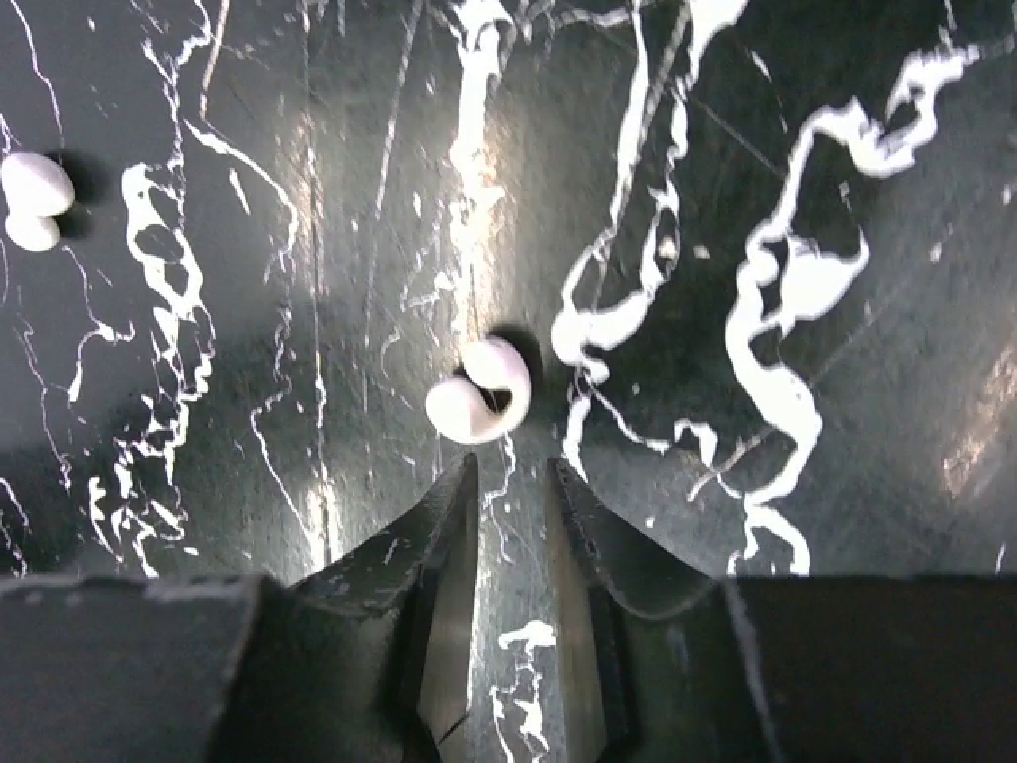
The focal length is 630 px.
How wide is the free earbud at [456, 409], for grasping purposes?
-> 1.9cm
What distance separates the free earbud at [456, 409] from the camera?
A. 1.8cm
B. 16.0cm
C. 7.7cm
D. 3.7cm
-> B.
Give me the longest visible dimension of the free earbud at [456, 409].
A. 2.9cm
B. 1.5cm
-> A.
